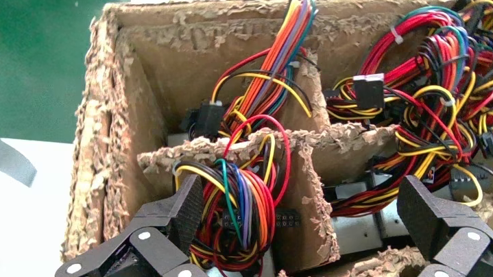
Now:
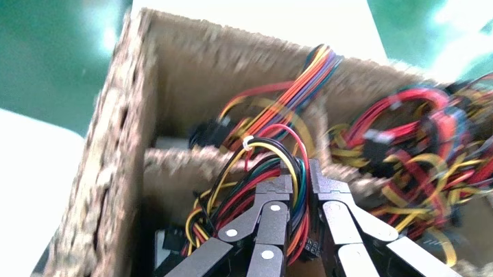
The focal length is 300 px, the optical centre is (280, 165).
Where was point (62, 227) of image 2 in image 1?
[67, 235]
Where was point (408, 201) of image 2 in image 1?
[424, 141]
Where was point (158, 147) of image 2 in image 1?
[170, 141]
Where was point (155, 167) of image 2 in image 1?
[151, 166]
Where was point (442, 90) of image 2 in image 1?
[448, 7]
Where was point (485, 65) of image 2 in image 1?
out of view
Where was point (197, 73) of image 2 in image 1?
[181, 59]
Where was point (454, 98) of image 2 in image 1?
[466, 11]
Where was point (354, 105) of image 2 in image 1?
[354, 50]
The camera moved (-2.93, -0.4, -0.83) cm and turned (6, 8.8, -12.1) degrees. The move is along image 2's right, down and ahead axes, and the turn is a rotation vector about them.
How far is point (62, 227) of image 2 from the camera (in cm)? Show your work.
In image 1: (67, 235)
Lens distortion: small
With the camera's turn undone = (67, 235) rotated by (-6, -8.8, 12.1) degrees = (-34, 221)
Shift in x = -34 - 62 = -96 px
Pixels from centre = -34 - 280 = -314 px
Depth = (focal length * move right - pixels from centre * move ahead) / shift = (300 * (-2.93) - (-314) * (-0.83)) / (-96) = (-879 - 260.62) / (-96) = -1139.62 / (-96) = 11.9 cm
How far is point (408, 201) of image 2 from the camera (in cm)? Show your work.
In image 1: (424, 141)
Lens distortion: small
With the camera's turn undone = (424, 141) rotated by (-6, -8.8, 12.1) degrees = (370, 197)
Shift in x = 370 - 408 = -38 px
Pixels from centre = 370 - 280 = 90 px
Depth = (focal length * move right - pixels from centre * move ahead) / shift = (300 * (-2.93) - 90 * (-0.83)) / (-38) = (-879 - (-74.7)) / (-38) = -804.3 / (-38) = 21.2 cm
